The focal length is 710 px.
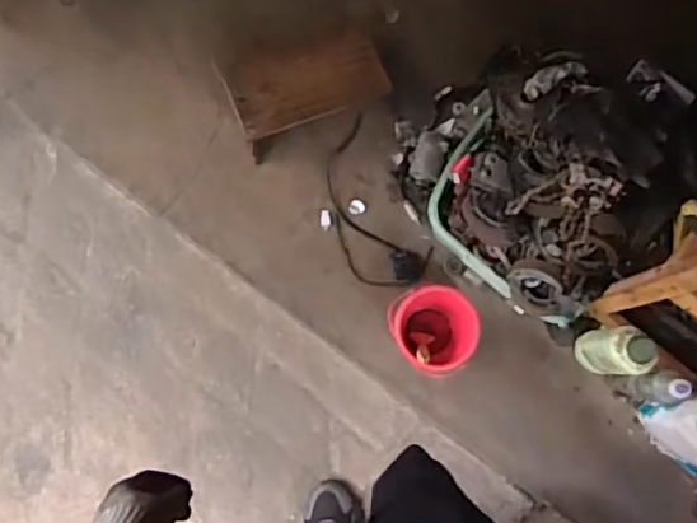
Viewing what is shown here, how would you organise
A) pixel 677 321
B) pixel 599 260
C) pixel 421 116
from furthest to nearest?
pixel 421 116
pixel 677 321
pixel 599 260

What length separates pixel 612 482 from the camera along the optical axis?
1444mm

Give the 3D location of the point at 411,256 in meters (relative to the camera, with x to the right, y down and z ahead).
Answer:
(0.130, -0.010, 1.466)

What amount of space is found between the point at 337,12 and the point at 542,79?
536 mm

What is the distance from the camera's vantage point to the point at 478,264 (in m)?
1.33

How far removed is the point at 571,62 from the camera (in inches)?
50.85

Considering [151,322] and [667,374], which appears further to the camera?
[151,322]

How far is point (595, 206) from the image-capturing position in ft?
3.83

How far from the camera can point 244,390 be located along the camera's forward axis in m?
1.45

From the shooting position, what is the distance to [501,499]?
4.673ft

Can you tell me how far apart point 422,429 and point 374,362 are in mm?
168

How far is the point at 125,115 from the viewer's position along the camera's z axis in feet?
5.01

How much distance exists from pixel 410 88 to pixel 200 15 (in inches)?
19.07

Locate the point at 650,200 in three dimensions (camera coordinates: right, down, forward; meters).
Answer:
(0.572, -0.115, 1.348)

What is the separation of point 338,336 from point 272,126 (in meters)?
0.44

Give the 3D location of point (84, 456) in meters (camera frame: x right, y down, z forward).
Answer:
(-0.560, 0.413, 1.499)

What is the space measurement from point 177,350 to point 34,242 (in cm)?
38.4

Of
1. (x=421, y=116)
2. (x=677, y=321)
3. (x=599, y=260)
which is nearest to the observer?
(x=599, y=260)

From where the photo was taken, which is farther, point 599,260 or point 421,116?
point 421,116

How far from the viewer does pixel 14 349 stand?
59.19 inches

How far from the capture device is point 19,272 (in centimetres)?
150.4

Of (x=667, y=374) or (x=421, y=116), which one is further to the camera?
(x=421, y=116)

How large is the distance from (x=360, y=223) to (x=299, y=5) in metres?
0.51
